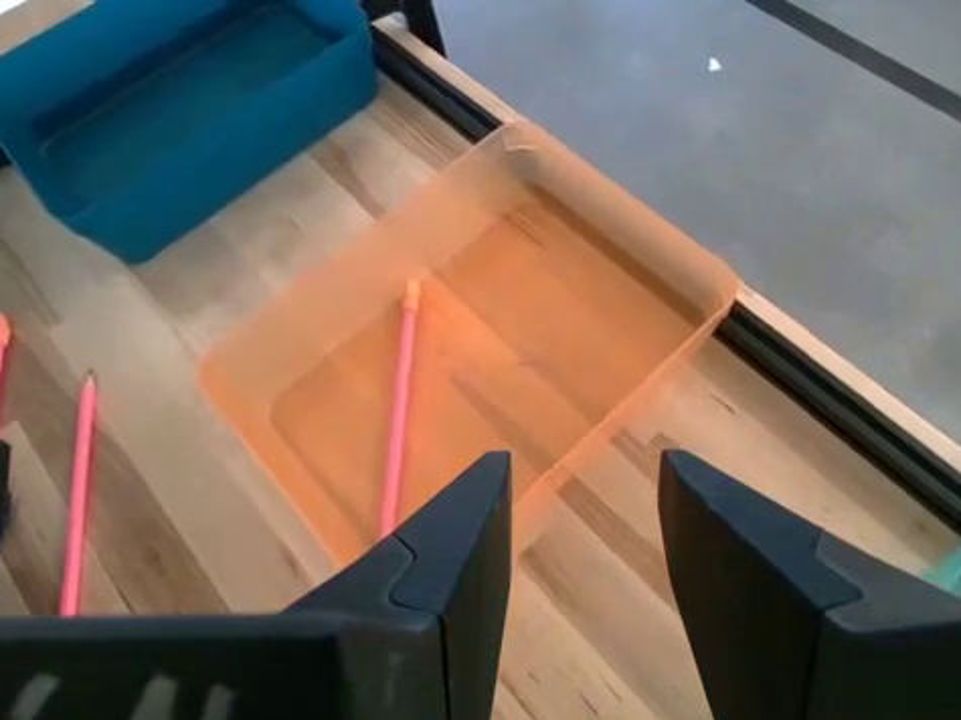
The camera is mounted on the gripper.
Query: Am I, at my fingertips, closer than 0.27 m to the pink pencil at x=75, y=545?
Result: No.
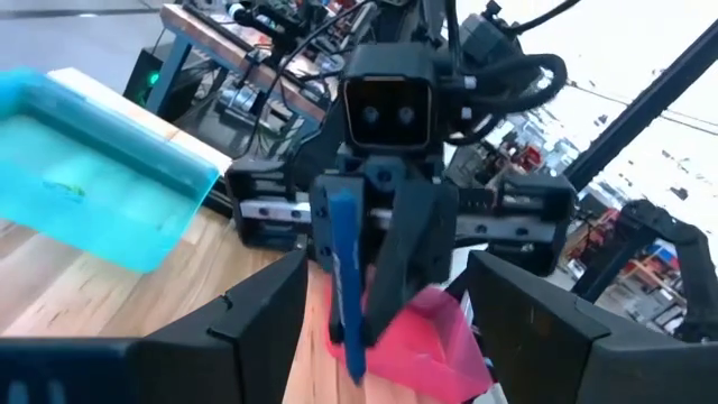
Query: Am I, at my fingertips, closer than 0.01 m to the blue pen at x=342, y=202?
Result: No.
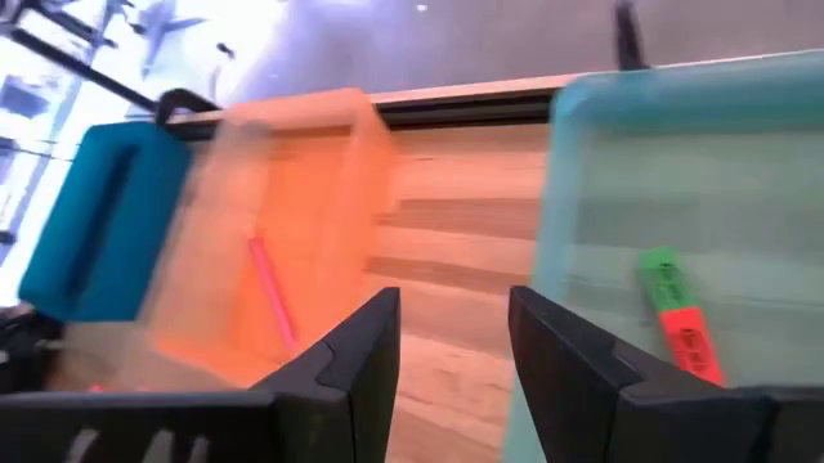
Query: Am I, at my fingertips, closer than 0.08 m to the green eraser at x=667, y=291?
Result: No.
